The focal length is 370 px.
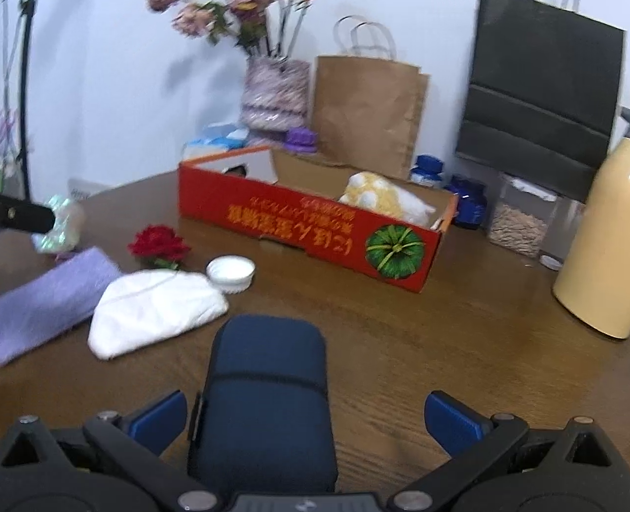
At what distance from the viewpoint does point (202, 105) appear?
839 mm

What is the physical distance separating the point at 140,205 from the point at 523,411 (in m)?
0.519

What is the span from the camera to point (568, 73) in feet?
1.387

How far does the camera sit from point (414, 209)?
0.440m

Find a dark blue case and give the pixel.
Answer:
(269, 395)

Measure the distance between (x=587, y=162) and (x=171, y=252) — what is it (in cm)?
59.6

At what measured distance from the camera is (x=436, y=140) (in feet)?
2.168

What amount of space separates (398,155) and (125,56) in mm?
865

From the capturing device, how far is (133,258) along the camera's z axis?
1.134 feet

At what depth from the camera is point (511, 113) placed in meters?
0.489

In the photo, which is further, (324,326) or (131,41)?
(131,41)

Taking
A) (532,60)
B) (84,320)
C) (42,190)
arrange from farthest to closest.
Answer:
(42,190), (532,60), (84,320)

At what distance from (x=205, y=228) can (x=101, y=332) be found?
0.749ft

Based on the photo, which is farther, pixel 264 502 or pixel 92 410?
pixel 92 410

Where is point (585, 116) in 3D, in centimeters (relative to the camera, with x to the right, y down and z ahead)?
(42.0, -23.7, 43.0)

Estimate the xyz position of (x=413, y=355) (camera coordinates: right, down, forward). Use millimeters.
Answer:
(78, 76, 272)

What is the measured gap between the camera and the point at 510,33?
0.448m

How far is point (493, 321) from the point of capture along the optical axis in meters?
0.341
